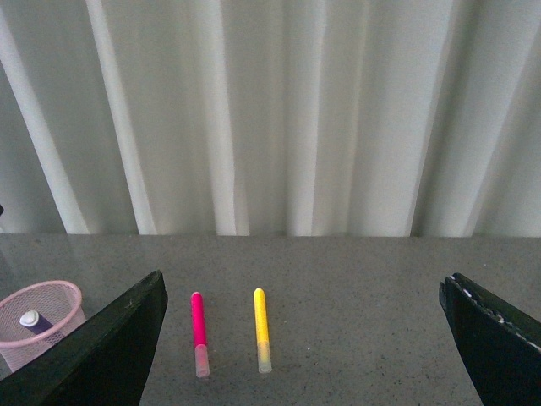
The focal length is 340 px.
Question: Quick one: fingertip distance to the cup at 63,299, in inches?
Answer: 15.6in

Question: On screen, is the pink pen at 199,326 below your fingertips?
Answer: yep

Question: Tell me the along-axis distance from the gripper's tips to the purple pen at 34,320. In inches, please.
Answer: 6.8in

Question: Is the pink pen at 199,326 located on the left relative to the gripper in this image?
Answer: yep

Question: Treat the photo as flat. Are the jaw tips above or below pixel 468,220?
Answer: below

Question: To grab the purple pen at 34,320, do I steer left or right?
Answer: left

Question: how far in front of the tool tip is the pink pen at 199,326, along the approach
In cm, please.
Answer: 22.8cm

